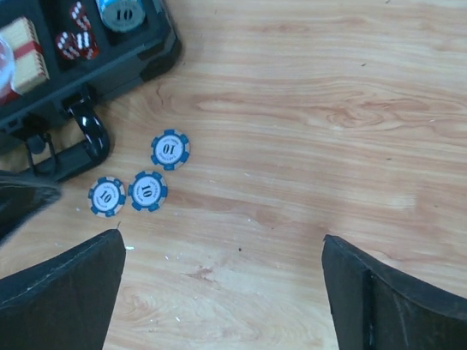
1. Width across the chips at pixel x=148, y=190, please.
Maybe 3.8 cm.
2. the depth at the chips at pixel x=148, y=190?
Depth: 34.4 cm.
